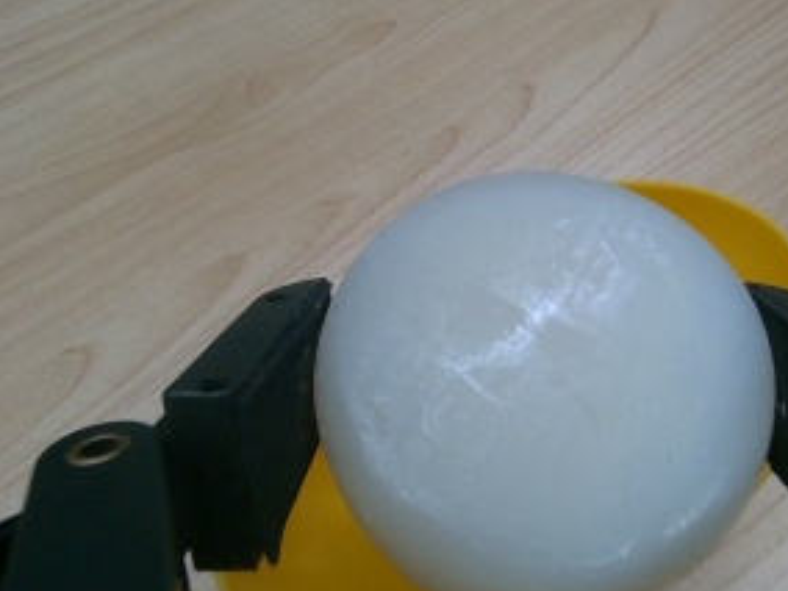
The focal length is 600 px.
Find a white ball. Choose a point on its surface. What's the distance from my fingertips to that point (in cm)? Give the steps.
Where the fingertips would meet: pixel (526, 326), depth: about 11.4 cm
White ball: pixel (545, 367), depth: about 7.5 cm
Ahead = object depth - fingertip depth = 7.5 - 11.4 = -3.9 cm
Right of the fingertips: about -0.1 cm
Down from the fingertips: about 0.3 cm
Distance = sqrt(ahead^2 + right^2 + down^2) = sqrt((-3.9)^2 + (-0.1)^2 + 0.3^2) = 3.9 cm
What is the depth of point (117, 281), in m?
0.184
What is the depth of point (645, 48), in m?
0.227
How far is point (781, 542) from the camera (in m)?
0.153
